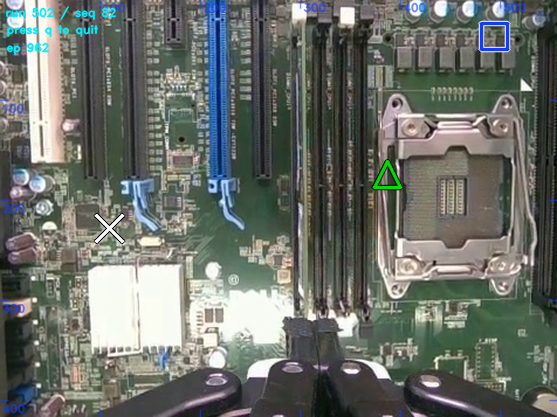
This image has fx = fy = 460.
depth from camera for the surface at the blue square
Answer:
22.6cm
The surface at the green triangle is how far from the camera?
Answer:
23.0cm
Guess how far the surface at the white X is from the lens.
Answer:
23.4cm
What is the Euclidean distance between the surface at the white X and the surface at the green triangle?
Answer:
14.3cm
